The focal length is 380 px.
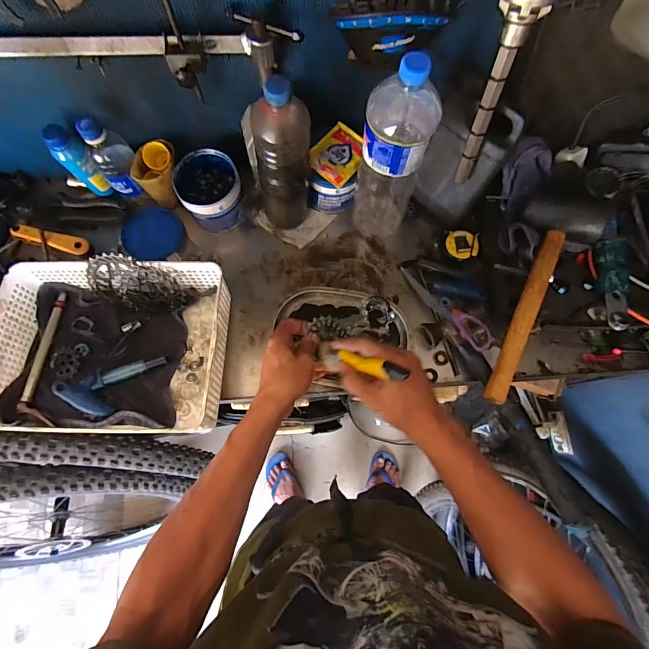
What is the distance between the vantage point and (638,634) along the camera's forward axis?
697 millimetres

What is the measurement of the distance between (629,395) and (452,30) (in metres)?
0.813

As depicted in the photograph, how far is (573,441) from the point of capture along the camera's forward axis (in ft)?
3.388

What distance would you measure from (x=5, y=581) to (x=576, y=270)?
1804 millimetres

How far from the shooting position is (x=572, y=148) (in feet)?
1.975

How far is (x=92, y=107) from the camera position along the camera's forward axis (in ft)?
1.797

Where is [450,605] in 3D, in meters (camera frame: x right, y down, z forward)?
(0.102, 0.229, 0.309)

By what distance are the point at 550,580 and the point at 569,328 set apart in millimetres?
405

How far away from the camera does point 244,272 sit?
665mm

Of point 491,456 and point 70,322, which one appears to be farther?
point 491,456

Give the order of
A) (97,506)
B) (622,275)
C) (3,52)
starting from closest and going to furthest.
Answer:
(3,52), (622,275), (97,506)

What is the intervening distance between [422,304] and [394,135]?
0.279m

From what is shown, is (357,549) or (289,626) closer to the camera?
(289,626)

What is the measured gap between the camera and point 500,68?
1.463 ft

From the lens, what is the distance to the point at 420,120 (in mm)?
458

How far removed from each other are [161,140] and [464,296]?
0.533 meters

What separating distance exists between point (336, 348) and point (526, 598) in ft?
1.013

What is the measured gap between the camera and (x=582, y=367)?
0.595 m

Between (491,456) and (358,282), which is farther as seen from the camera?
(491,456)

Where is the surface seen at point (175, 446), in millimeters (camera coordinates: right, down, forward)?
(-331, 271, 842)

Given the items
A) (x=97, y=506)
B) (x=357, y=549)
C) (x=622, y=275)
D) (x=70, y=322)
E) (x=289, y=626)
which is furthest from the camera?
(x=97, y=506)

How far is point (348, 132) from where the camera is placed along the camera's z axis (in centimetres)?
61.6

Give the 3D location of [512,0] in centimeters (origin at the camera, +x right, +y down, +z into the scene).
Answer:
(19.2, -33.1, 38.9)
